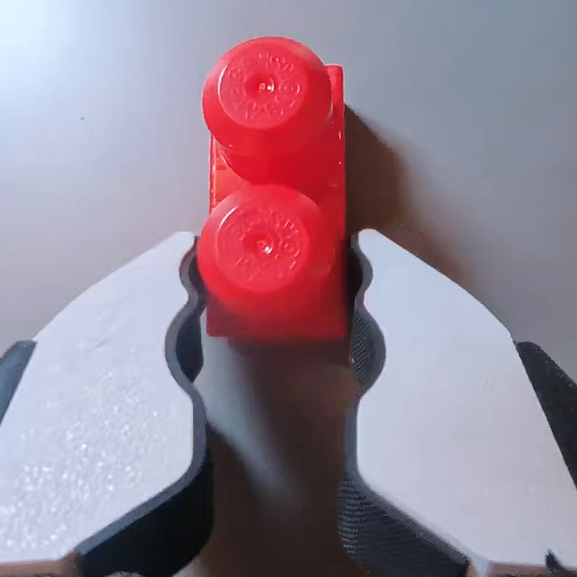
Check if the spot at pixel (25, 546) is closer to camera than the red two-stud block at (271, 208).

yes

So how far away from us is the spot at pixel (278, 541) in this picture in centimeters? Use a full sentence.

As far as I can tell, the spot at pixel (278, 541) is 14.0 centimeters from the camera.

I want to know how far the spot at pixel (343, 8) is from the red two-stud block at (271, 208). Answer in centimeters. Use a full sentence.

The red two-stud block at (271, 208) lies at a distance from the spot at pixel (343, 8) of about 8.0 centimeters.

